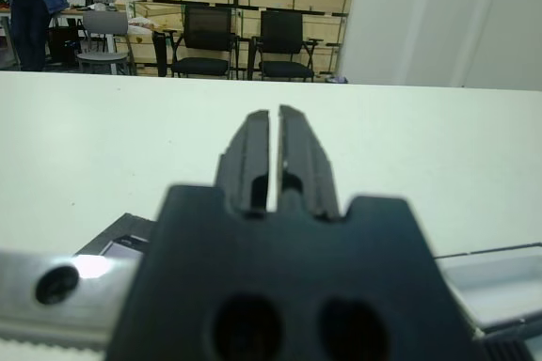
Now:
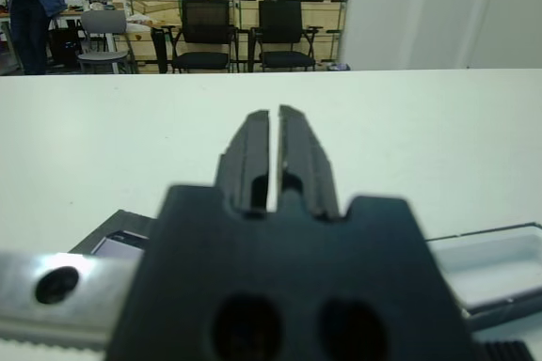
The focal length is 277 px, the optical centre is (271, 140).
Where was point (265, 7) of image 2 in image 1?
[267, 17]
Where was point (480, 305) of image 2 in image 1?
[493, 324]
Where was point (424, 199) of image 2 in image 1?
[430, 215]
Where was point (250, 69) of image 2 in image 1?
[249, 77]
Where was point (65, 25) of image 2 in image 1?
[65, 24]
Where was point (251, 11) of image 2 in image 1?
[253, 21]
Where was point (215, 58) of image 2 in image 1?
[215, 65]
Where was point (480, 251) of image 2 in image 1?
[489, 270]
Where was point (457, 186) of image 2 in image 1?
[462, 204]
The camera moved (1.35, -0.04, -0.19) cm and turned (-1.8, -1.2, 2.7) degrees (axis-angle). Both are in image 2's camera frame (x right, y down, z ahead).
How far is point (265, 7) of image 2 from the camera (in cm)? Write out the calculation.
Same point in image 1: (267, 17)
Lens distortion: small
Without the rotation = (267, 17) rotated by (1.8, 1.2, -2.7) degrees = (267, 7)
Disparity in x = 267 - 265 = 2 px, too small to triangulate
Depth by eye ≈ 228.6 cm
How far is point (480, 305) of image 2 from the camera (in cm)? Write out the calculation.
Same point in image 1: (493, 324)
Lens distortion: too large to triangulate
Depth by eye ≈ 14.1 cm
